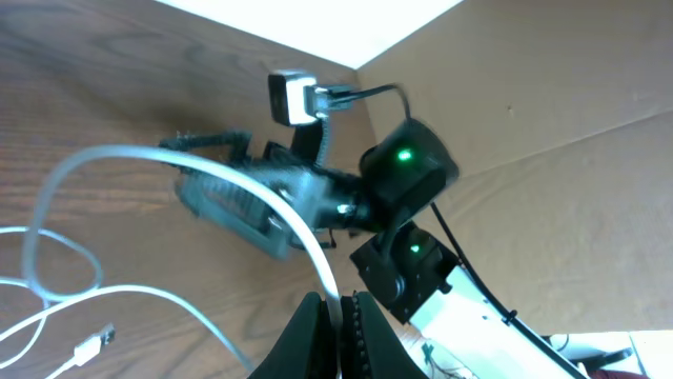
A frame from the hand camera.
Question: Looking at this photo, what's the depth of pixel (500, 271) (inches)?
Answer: 32.6

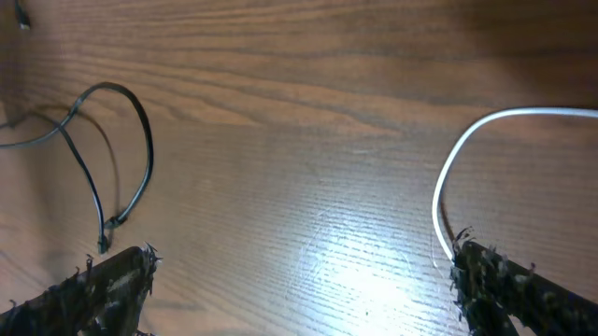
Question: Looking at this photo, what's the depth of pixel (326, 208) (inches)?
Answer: 8.7

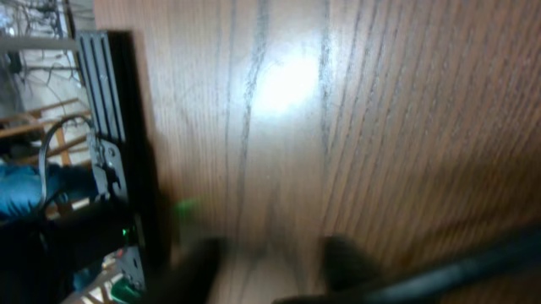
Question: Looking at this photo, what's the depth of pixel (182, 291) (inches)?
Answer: 2.4

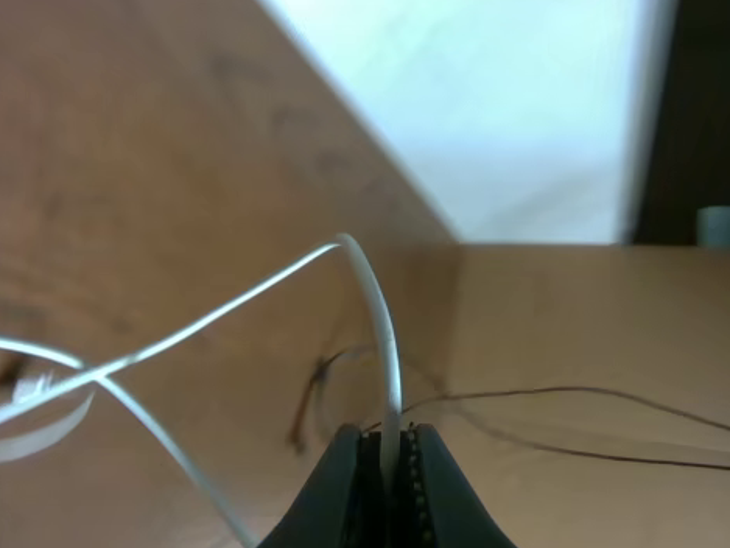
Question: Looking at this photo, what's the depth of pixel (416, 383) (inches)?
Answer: 39.8

